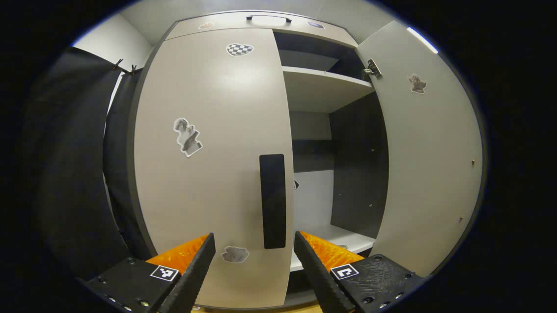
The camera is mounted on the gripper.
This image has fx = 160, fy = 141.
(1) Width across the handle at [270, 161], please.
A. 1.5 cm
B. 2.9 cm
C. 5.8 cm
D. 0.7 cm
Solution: B
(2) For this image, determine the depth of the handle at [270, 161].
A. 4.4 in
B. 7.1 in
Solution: B
